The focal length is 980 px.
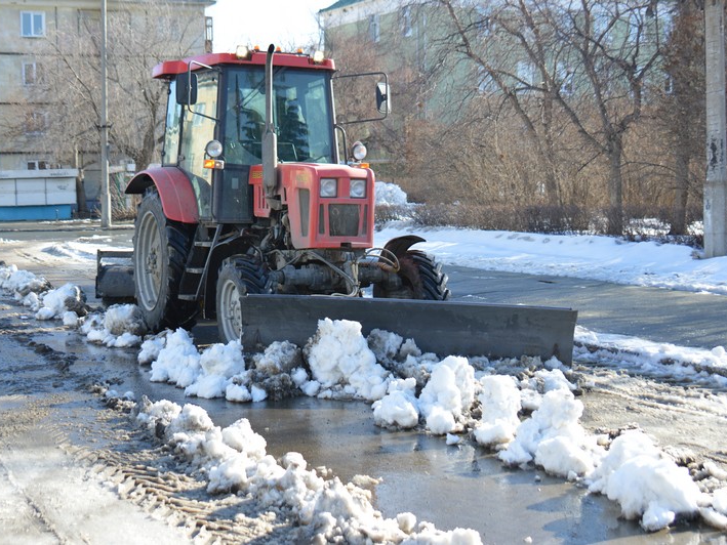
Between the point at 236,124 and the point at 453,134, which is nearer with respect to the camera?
the point at 236,124

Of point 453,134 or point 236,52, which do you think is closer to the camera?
point 236,52

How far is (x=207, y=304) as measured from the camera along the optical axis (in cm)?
907

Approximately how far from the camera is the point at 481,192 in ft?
83.5

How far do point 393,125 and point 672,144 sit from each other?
84.1ft

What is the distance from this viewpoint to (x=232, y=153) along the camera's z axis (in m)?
8.86

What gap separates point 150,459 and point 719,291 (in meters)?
9.40

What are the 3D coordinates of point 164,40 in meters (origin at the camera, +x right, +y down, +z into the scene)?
(-8.40, -9.80, 41.24)

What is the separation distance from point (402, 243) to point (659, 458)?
4.69m

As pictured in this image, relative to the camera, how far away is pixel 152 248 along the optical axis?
1015cm

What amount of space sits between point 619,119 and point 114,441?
17.1 meters

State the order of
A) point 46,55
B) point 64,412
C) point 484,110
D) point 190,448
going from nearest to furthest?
point 190,448 < point 64,412 < point 484,110 < point 46,55

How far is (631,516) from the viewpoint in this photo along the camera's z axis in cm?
455

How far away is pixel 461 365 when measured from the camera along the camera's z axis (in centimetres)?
639

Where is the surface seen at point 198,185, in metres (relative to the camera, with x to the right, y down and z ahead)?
(-1.55, -0.81, 9.19)

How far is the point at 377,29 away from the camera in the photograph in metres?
44.7

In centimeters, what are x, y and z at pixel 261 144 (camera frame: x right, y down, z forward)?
(-90, -114, 871)

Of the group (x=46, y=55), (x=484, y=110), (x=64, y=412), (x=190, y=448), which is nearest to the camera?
(x=190, y=448)

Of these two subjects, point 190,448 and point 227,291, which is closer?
point 190,448

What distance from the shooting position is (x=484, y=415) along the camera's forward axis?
6.02 metres

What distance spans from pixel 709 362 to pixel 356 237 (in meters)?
3.00

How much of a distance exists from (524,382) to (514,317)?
739 mm

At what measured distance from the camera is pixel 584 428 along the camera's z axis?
6.01m
